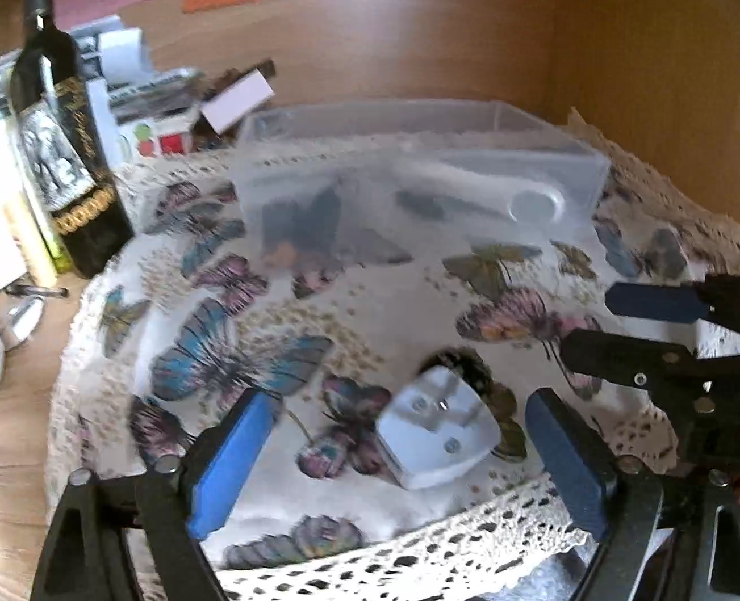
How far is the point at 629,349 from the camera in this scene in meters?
0.10

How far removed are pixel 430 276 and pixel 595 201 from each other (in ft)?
0.50

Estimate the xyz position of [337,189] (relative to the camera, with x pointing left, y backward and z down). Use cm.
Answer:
(1.7, -17.6, -5.8)

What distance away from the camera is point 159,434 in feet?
0.42

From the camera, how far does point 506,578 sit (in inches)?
3.44

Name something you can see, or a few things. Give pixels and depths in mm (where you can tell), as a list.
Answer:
- white plug adapter [436,437]: 110 mm
- white spoon [511,194]: 205 mm
- butterfly tablecloth [284,328]: 180 mm
- clear plastic box [414,169]
- dark wine bottle [66,146]

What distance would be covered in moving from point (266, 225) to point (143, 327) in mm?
98

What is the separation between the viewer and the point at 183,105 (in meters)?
0.25

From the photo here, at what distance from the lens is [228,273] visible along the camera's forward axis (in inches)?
8.34

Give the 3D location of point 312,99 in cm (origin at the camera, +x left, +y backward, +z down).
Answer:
(7.5, -37.3, -24.6)

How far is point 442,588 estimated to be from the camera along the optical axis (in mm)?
88

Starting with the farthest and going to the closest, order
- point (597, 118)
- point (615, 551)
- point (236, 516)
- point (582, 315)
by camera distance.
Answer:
point (597, 118), point (582, 315), point (236, 516), point (615, 551)

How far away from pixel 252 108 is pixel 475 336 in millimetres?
300

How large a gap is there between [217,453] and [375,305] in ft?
0.41

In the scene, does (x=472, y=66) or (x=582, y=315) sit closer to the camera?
(x=582, y=315)

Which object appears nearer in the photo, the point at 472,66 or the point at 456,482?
the point at 456,482

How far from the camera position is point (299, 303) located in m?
0.19

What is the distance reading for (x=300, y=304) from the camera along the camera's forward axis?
0.19 meters
